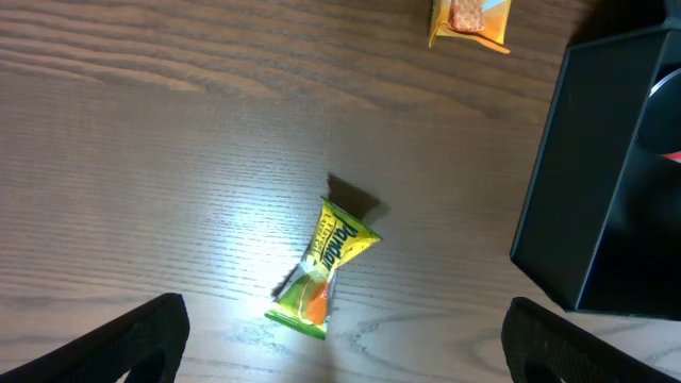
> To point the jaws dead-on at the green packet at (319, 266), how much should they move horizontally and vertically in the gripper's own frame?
left: 1.8 cm, down: 10.0 cm
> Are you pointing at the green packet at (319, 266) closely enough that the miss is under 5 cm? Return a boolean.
false
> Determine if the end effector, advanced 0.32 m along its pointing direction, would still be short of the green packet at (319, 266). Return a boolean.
false
